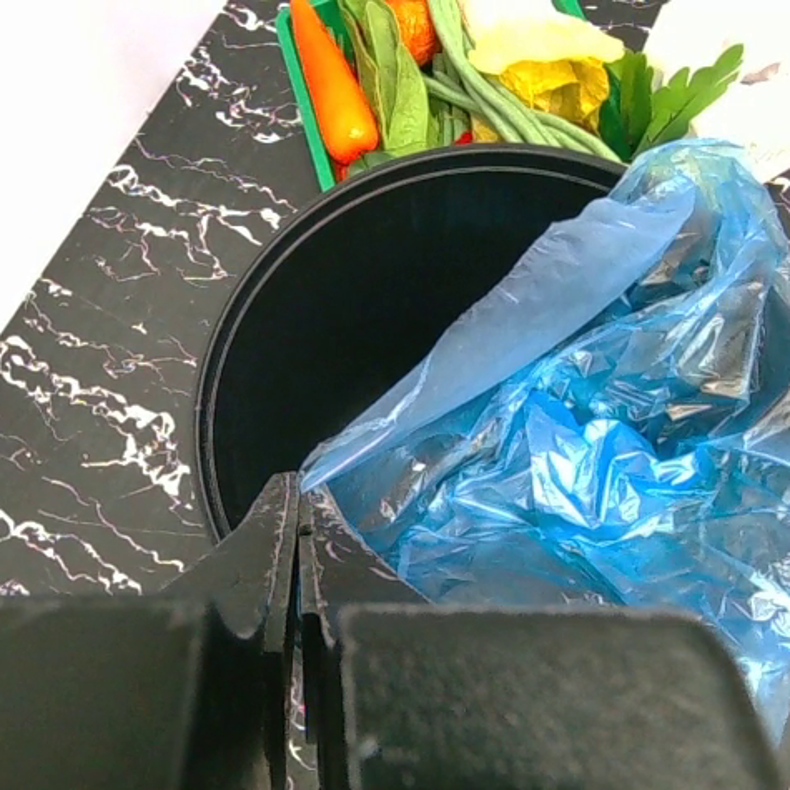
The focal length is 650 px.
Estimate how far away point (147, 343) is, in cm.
59.8
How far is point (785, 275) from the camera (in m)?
0.219
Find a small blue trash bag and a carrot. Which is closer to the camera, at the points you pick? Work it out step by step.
Small blue trash bag: at (611, 436), depth ≈ 23.0 cm
Carrot: at (345, 115), depth ≈ 53.0 cm
Compare the depths: 23.0 < 53.0
Closer to the camera: small blue trash bag
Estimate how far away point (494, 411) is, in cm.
22.8
